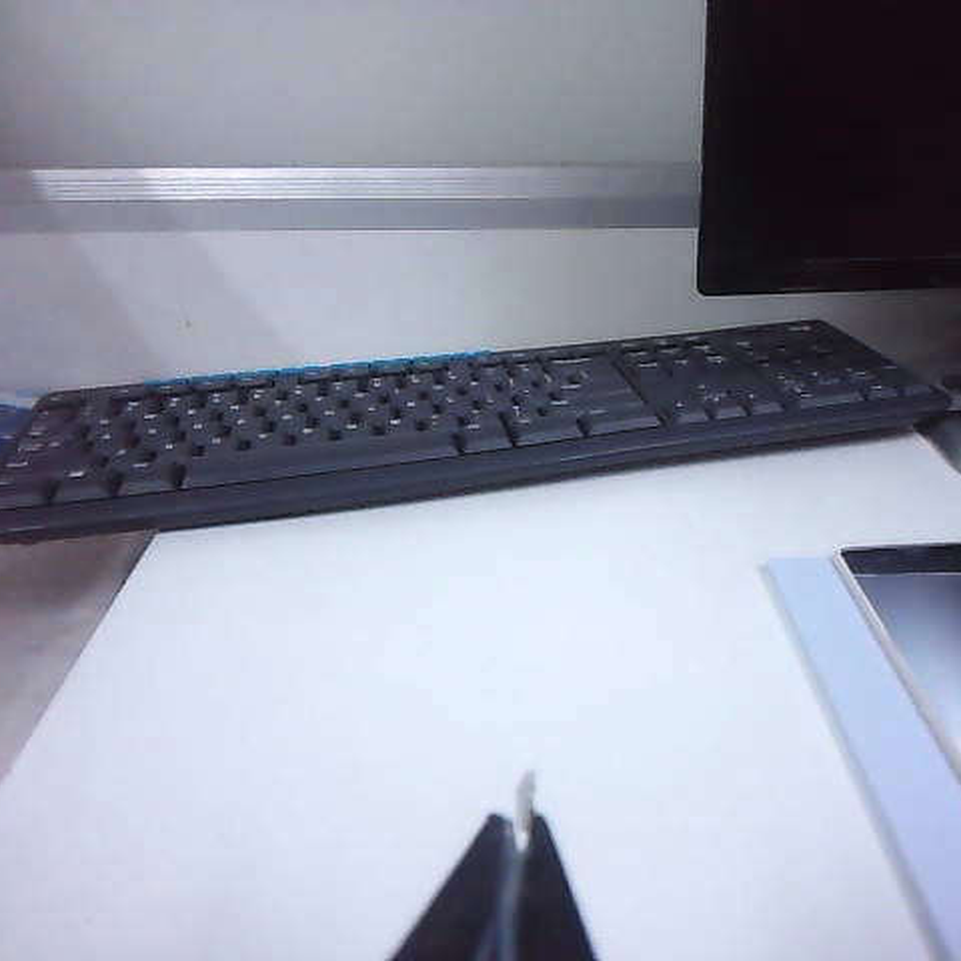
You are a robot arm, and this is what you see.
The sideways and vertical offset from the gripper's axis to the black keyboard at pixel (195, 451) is 17 cm to the left and 10 cm down.
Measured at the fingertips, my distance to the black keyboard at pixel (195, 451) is 35 cm.
